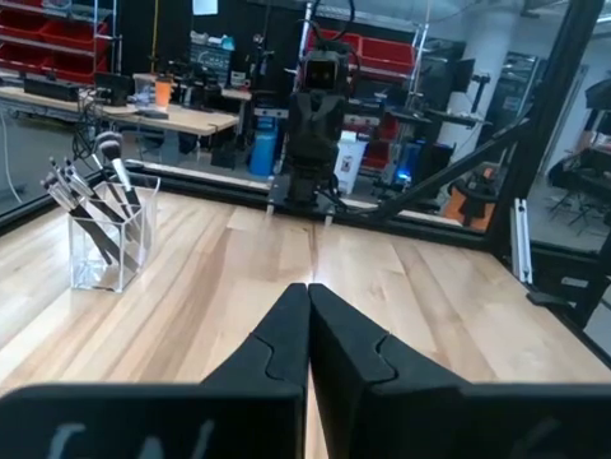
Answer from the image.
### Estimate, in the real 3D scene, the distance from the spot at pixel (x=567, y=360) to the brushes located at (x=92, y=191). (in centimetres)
About 57.0 cm.

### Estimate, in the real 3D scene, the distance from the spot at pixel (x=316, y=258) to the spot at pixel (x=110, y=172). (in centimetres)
About 31.4 cm.

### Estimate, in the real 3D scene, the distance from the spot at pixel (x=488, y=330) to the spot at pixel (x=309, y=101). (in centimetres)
About 36.7 cm.

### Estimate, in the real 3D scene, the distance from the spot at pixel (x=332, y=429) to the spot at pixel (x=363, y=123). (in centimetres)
About 54.0 cm.

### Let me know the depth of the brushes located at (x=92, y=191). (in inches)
17.5 in or so.

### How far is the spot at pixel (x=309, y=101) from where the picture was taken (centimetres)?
Roughly 55.8 cm from the viewpoint.

